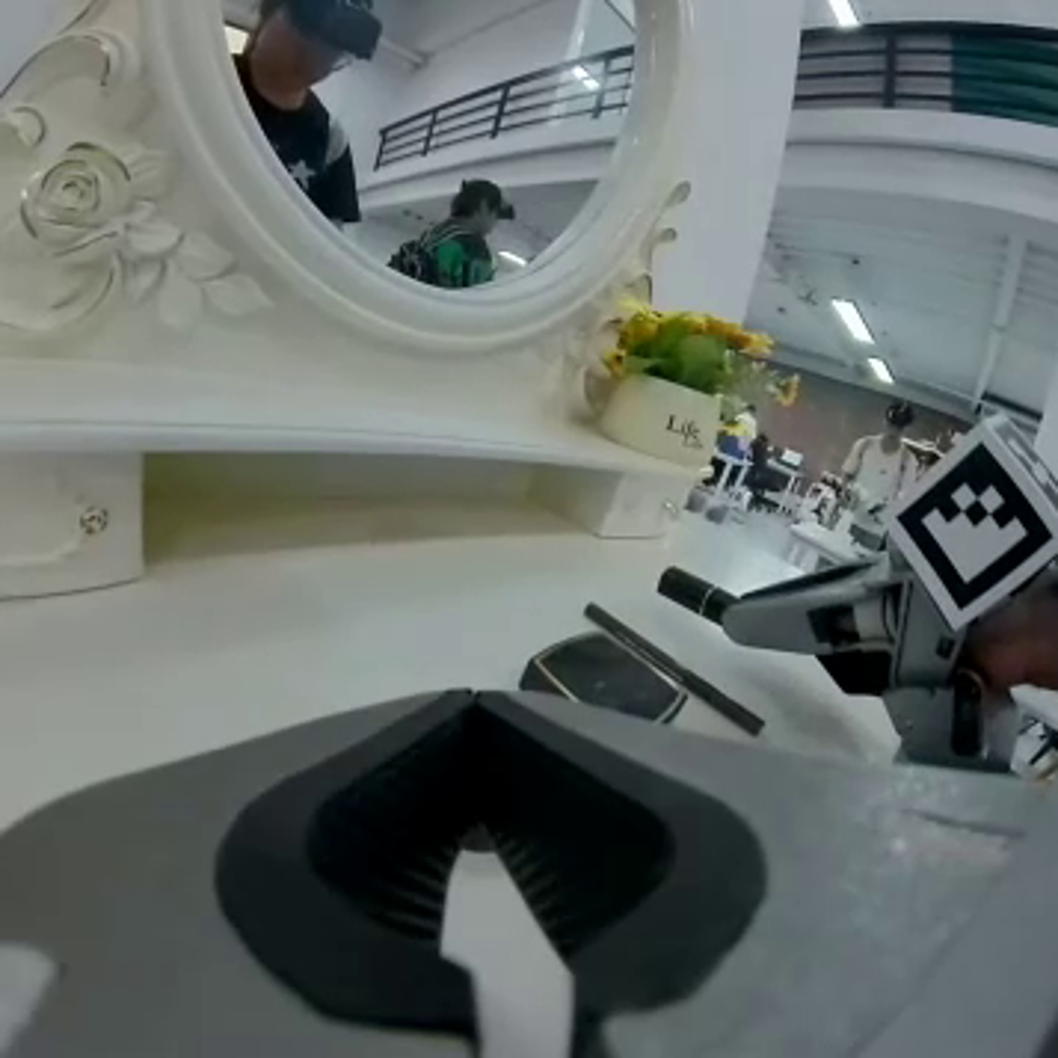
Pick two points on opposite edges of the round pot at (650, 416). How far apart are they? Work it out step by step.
True size ≈ 12.0 cm
Opposite edges: (607, 402), (715, 435)
Size in the image = √((715 - 607)² + (435 - 402)²) = 113 px
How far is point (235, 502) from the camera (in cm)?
30.5
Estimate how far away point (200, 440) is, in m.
0.179
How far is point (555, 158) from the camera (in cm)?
334.6
